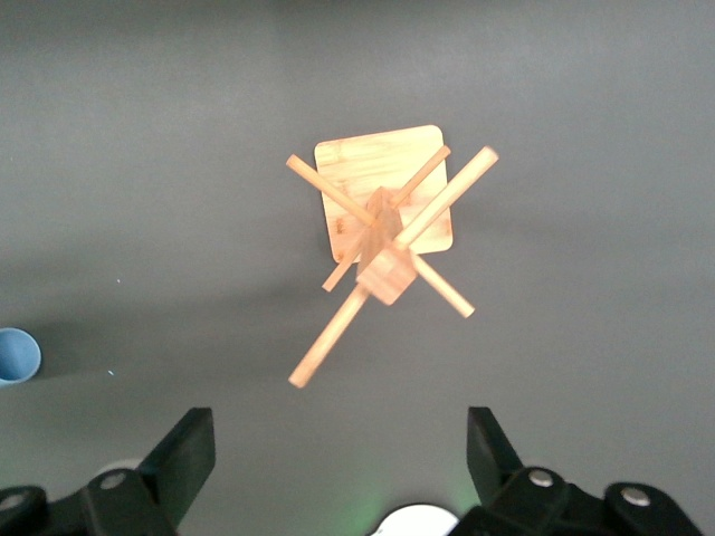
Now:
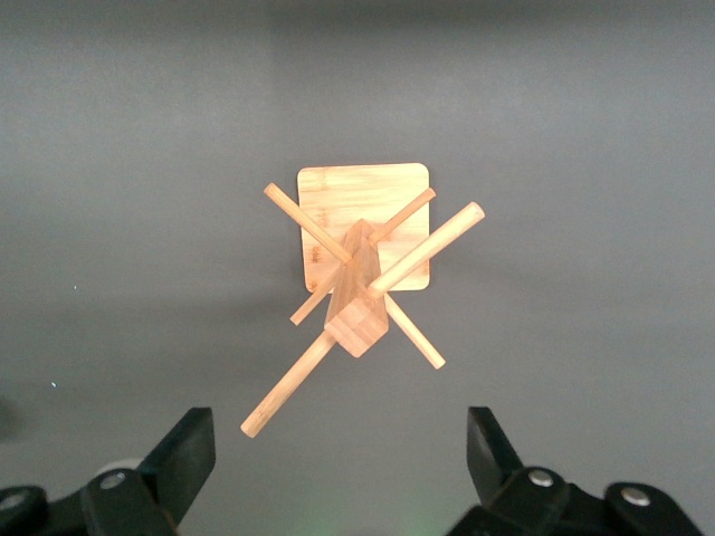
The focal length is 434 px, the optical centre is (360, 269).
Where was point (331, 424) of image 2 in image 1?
[370, 388]
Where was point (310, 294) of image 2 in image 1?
[337, 264]
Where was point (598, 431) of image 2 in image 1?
[634, 374]
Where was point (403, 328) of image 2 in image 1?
[431, 282]
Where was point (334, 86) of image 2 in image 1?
[341, 58]
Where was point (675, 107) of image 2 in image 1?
[693, 35]
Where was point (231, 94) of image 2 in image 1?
[242, 78]
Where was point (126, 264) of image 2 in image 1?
[162, 253]
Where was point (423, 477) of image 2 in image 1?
[464, 431]
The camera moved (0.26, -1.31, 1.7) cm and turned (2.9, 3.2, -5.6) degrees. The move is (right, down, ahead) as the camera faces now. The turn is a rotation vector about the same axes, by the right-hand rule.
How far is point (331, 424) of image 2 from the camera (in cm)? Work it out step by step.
Same point in image 1: (370, 388)
Lens distortion: small
With the camera's turn undone = (370, 388) rotated by (-2.9, -3.2, 5.6) degrees = (333, 411)
Disparity in y = 411 - 424 = -13 px
Pixels from centre = 411 - 269 = 142 px
Depth = (focal length * move down - pixels from centre * move ahead) / disparity = (434 * (-1.31) - 142 * 1.7) / (-13) = (-568.54 - 241.4) / (-13) = -809.94 / (-13) = 62.3 cm
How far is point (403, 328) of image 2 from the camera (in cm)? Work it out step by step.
Same point in image 1: (431, 282)
Lens distortion: small
With the camera's turn undone = (431, 282) rotated by (-2.9, -3.2, 5.6) degrees = (404, 309)
Disparity in y = 309 - 328 = -19 px
Pixels from centre = 309 - 269 = 40 px
Depth = (focal length * move down - pixels from centre * move ahead) / disparity = (434 * (-1.31) - 40 * 1.7) / (-19) = (-568.54 - 68) / (-19) = -636.54 / (-19) = 33.5 cm
